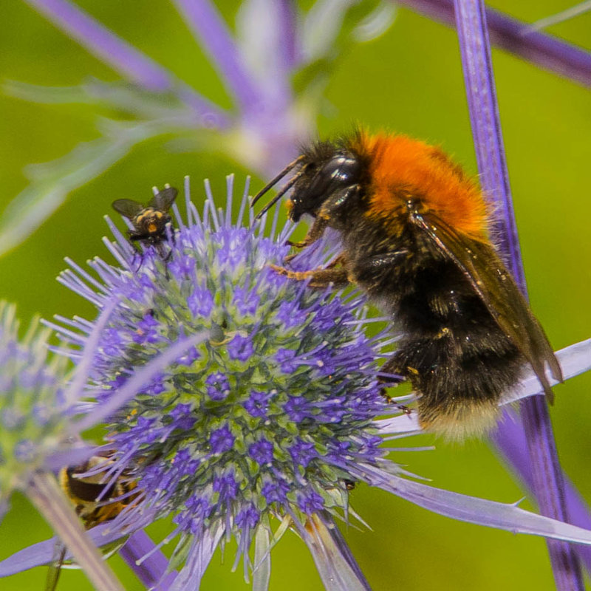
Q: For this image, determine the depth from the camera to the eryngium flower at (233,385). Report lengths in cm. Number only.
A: 6.4
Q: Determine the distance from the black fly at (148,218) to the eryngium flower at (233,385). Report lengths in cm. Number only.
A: 1.0
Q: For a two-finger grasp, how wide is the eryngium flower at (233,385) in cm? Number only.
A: 1.6
